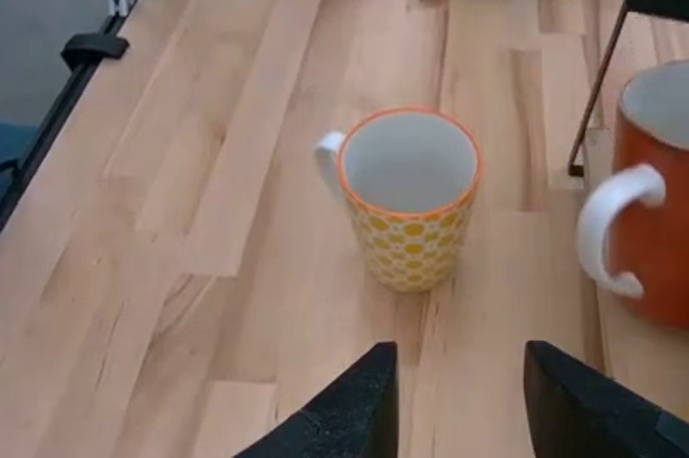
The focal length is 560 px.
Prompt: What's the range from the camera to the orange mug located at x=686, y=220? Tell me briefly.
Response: About 254 mm from the camera.

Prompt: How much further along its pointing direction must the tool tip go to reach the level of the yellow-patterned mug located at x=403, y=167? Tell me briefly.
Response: The yellow-patterned mug located at x=403, y=167: 272 mm.

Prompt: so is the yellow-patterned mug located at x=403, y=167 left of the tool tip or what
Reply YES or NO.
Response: YES

